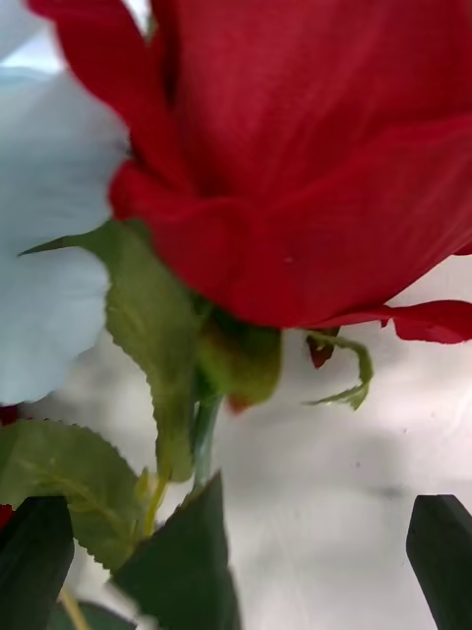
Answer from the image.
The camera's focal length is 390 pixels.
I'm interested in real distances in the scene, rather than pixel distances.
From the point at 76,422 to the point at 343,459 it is 0.096 meters.
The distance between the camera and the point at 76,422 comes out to 0.143 meters.
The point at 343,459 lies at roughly 0.114 meters from the camera.
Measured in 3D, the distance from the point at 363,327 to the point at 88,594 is 0.156 meters.
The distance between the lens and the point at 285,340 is 0.113 meters.
